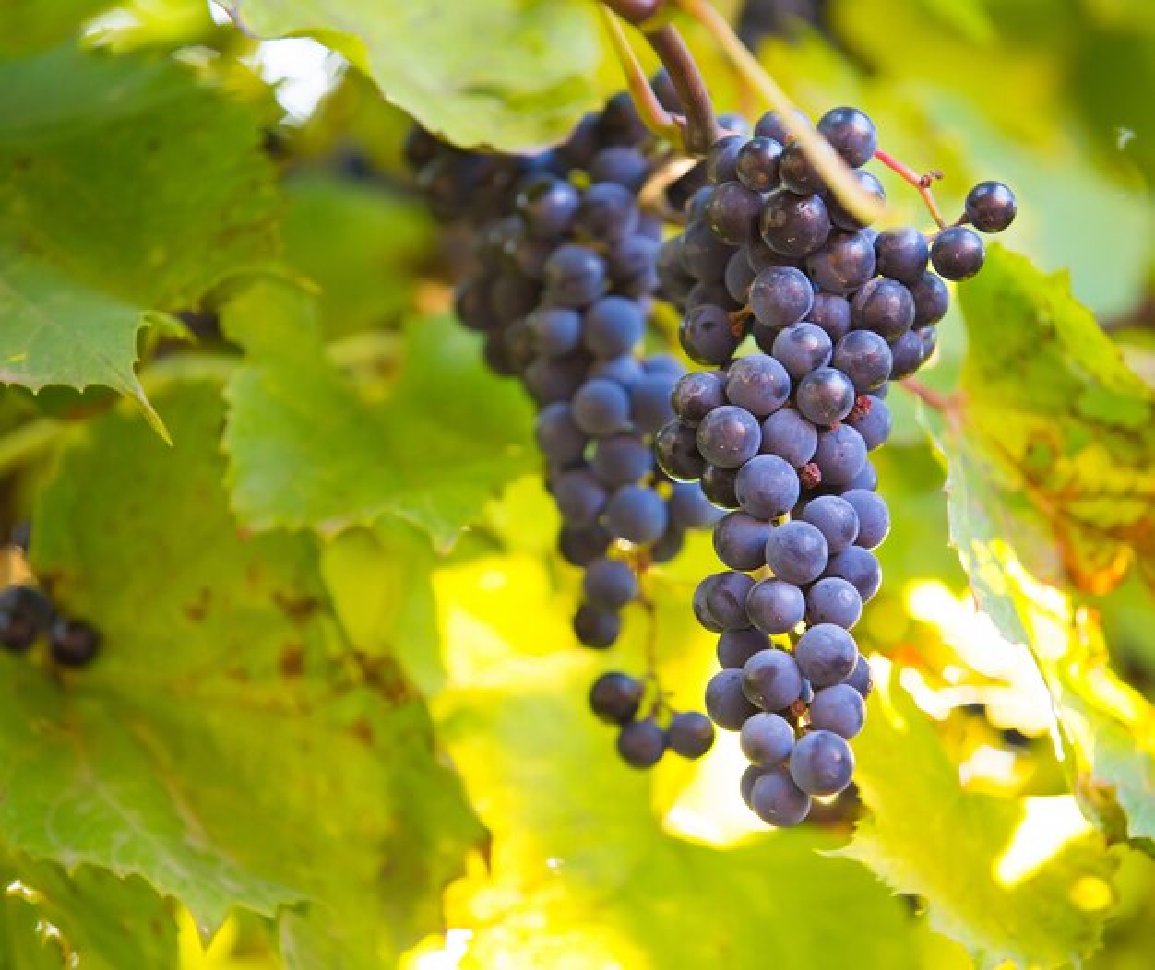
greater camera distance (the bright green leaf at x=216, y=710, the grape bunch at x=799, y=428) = The bright green leaf.
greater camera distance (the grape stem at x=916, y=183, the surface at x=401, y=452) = The surface at x=401, y=452.
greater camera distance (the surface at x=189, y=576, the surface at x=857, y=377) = The surface at x=189, y=576.
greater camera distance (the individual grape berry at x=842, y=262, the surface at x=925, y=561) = The surface at x=925, y=561.
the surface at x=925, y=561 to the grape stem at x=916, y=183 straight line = 0.206 m.
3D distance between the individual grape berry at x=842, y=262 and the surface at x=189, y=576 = 0.217 m.
